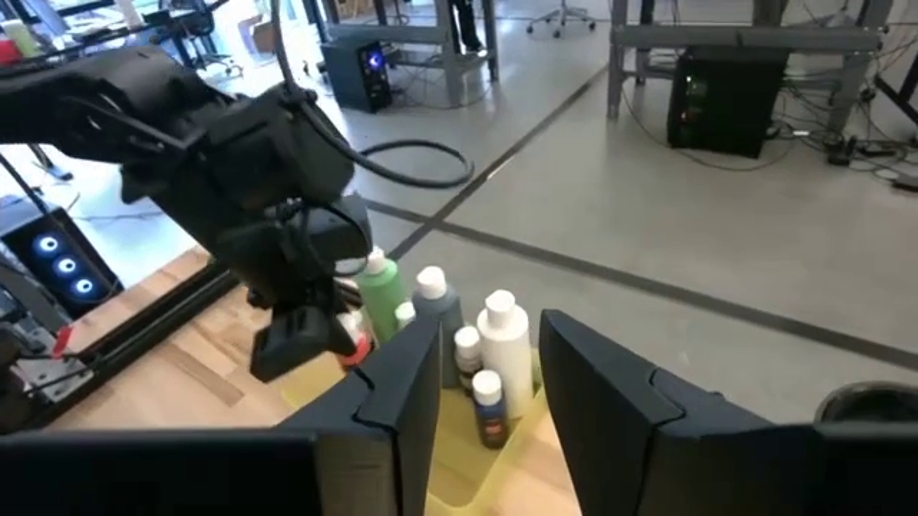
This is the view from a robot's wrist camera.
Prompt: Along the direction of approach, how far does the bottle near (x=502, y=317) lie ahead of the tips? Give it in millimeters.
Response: 289 millimeters.

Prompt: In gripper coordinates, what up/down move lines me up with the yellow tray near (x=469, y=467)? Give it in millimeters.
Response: Down 323 millimeters.

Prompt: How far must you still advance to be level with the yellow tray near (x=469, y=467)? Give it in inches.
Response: 10.9 inches.

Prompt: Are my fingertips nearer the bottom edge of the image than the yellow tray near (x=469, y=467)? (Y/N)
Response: N.

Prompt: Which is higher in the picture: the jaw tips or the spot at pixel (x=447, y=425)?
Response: The jaw tips.

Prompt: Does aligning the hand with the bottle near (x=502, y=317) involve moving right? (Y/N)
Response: Y.

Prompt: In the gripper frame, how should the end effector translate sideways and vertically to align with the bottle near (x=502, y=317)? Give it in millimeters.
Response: Right 31 millimeters, down 153 millimeters.

